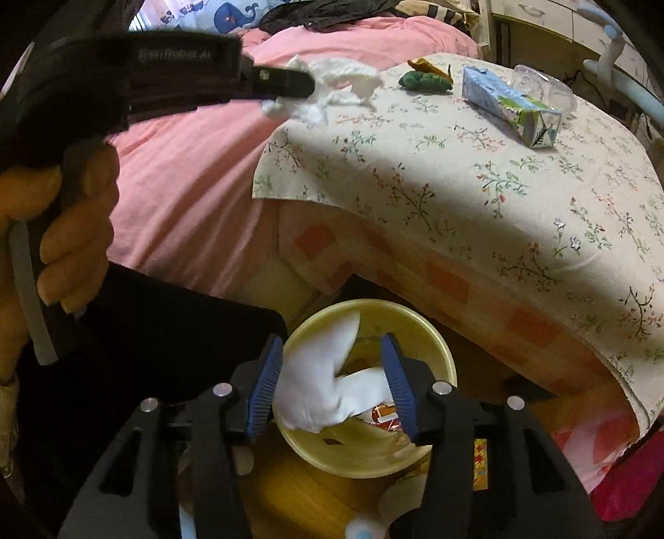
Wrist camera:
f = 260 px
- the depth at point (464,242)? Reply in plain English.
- Its depth is about 18.3 centimeters.
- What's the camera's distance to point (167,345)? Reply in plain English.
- Maybe 20.6 centimeters.
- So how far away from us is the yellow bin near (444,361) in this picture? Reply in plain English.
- Roughly 25.8 centimeters from the viewpoint.
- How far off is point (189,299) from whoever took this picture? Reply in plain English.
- Approximately 24.4 centimeters.
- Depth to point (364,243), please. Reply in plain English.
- Close to 36.8 centimeters.
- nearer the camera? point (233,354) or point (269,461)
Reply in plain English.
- Point (233,354) sits closer.
